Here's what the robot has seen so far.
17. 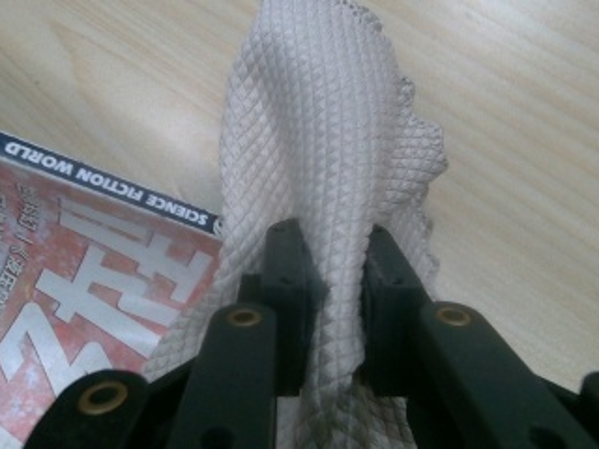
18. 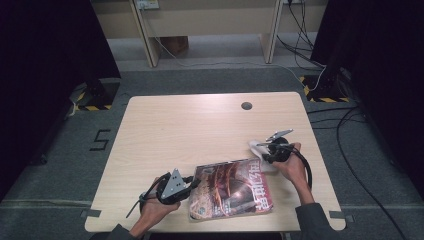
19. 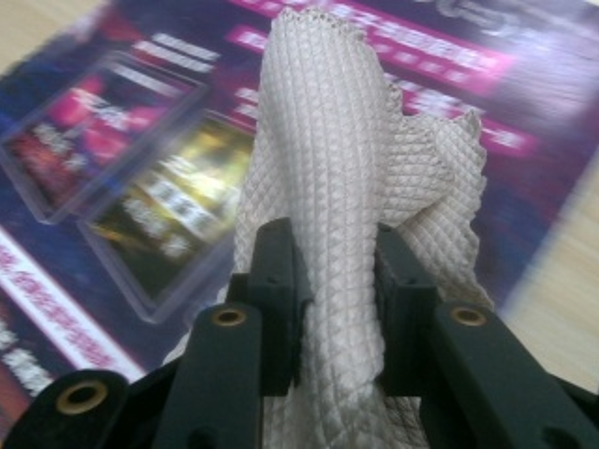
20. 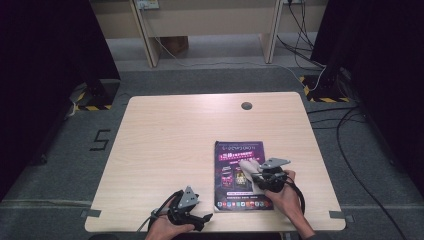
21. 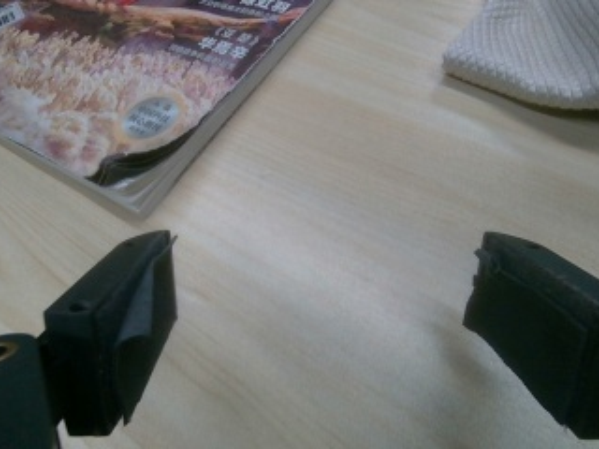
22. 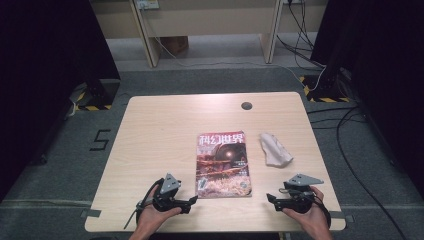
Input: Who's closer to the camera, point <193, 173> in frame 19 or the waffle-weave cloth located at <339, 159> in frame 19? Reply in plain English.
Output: Between point <193, 173> in frame 19 and the waffle-weave cloth located at <339, 159> in frame 19, the one more in the foreground is the waffle-weave cloth located at <339, 159> in frame 19.
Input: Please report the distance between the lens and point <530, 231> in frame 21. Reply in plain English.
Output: The camera's distance to point <530, 231> in frame 21 comes out to 13.1 centimeters.
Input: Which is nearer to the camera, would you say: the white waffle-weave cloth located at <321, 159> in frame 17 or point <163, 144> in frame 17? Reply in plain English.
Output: The nearer to the camera, of the white waffle-weave cloth located at <321, 159> in frame 17 and point <163, 144> in frame 17, is the white waffle-weave cloth located at <321, 159> in frame 17.
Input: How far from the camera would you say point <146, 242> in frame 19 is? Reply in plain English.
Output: The depth at point <146, 242> in frame 19 is 11.8 centimeters.
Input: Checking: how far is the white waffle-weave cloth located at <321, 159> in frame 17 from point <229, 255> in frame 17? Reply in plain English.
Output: Measured in 3D, the distance from the white waffle-weave cloth located at <321, 159> in frame 17 to point <229, 255> in frame 17 is 3.2 centimeters.
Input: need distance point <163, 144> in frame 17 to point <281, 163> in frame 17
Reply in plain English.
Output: The distance separating point <163, 144> in frame 17 and point <281, 163> in frame 17 is roughly 6.8 centimeters.
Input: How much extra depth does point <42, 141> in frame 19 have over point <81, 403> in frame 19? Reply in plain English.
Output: The difference in camera distance, point <42, 141> in frame 19 minus point <81, 403> in frame 19, is 8.1 centimeters.
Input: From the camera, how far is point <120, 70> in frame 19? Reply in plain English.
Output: The camera's distance to point <120, 70> in frame 19 comes out to 14.8 centimeters.
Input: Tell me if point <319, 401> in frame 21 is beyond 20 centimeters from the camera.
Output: no
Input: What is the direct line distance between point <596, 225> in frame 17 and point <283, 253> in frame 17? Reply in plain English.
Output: The straight-line distance between point <596, 225> in frame 17 and point <283, 253> in frame 17 is 12.5 centimeters.
